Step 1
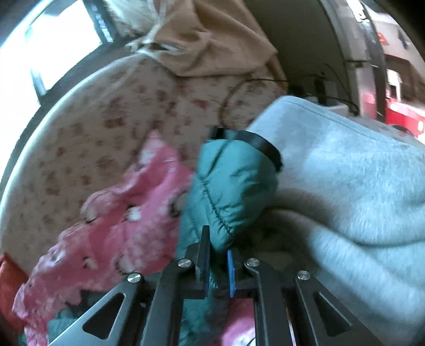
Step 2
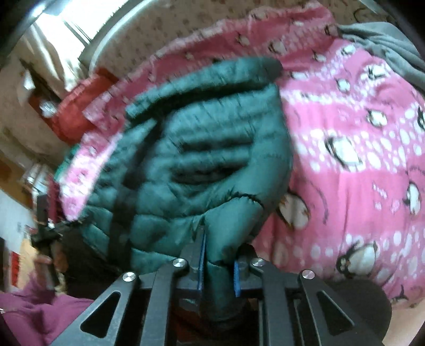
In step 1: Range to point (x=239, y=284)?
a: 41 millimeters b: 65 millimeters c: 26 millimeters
b

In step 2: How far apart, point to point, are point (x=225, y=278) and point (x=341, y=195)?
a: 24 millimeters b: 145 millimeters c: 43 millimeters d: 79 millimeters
b

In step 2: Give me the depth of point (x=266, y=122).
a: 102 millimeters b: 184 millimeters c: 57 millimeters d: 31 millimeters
b

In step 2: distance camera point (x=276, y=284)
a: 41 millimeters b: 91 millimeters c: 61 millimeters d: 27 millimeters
c

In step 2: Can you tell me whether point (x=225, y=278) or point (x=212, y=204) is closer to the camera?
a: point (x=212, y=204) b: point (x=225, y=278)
b

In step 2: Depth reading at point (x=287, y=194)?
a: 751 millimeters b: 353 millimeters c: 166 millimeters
c

